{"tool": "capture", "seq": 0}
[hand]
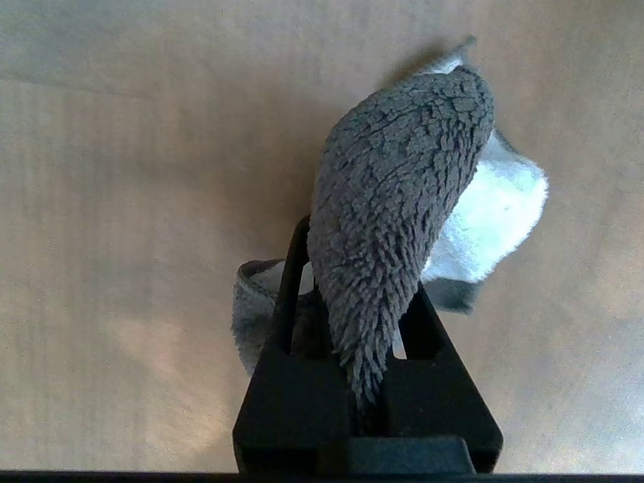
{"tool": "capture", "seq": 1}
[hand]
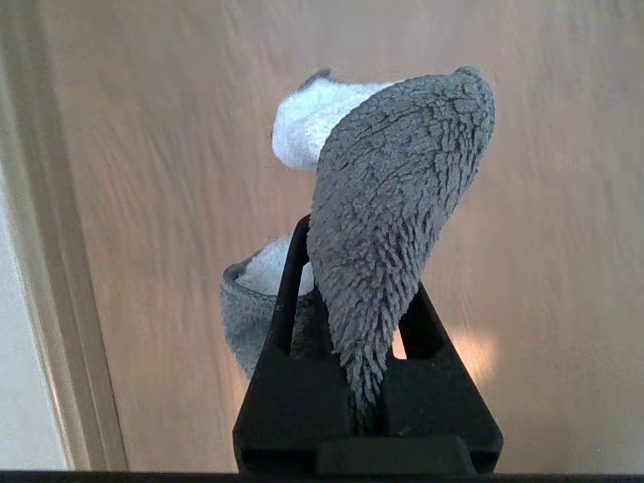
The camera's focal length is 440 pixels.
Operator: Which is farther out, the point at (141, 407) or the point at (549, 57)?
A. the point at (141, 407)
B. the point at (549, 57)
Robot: A
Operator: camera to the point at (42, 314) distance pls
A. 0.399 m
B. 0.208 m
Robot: A
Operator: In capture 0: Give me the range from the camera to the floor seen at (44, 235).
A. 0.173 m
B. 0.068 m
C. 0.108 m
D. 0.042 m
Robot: A
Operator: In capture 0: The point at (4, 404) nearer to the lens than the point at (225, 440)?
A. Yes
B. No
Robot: A
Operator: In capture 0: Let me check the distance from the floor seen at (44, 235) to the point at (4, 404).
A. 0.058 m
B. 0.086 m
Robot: B
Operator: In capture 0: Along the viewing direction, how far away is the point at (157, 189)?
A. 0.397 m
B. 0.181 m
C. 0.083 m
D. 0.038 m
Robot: B
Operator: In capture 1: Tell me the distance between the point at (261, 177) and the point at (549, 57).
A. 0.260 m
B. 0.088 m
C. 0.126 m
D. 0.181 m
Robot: A
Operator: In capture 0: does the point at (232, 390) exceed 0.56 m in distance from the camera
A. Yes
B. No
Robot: B
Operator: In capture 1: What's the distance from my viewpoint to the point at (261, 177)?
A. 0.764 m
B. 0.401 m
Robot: B
